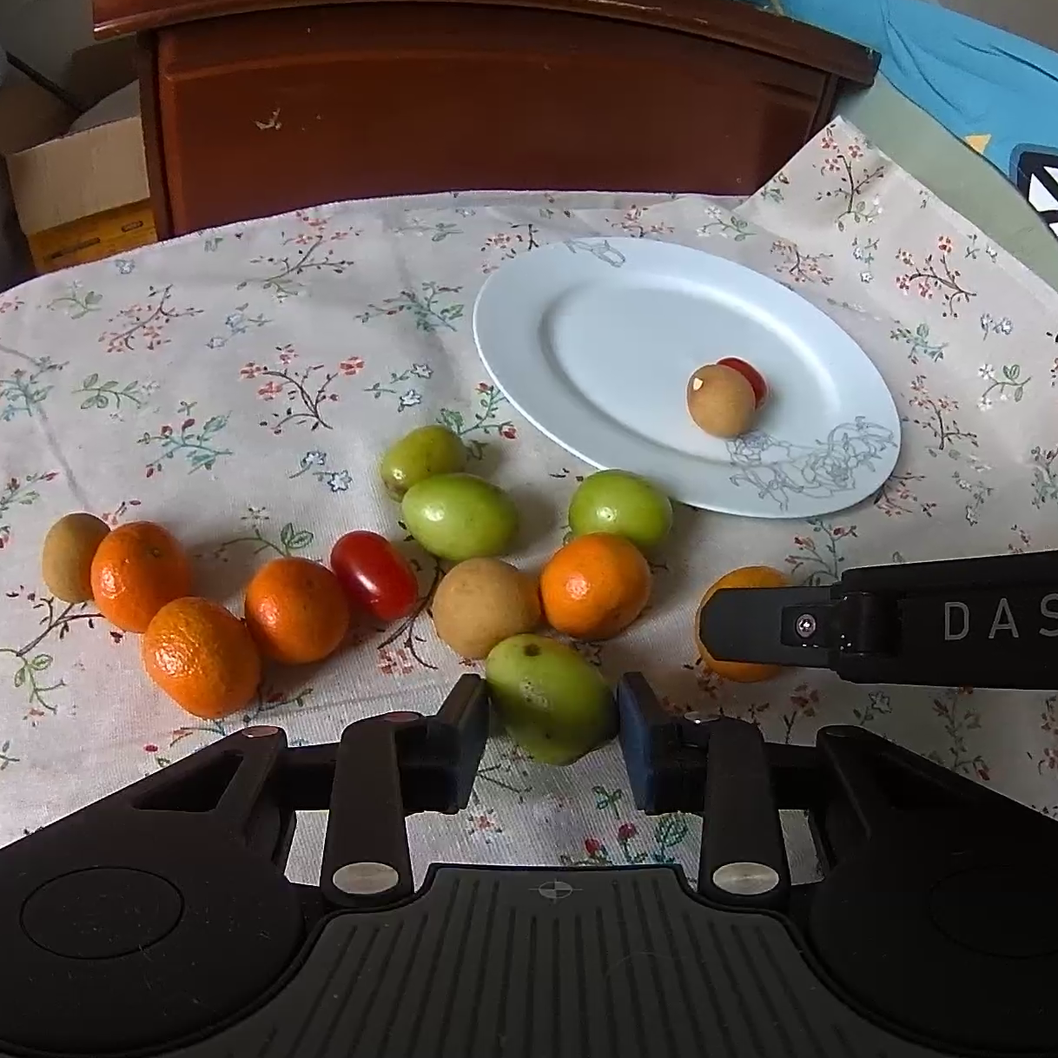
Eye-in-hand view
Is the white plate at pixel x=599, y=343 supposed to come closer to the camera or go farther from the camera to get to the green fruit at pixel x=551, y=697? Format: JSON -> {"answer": "closer"}
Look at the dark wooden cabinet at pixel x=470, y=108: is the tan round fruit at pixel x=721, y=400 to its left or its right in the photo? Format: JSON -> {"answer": "right"}
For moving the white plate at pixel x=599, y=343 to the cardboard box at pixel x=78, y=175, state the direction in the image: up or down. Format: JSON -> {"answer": "up"}
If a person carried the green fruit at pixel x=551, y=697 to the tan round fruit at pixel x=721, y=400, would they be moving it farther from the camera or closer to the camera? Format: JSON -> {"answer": "farther"}
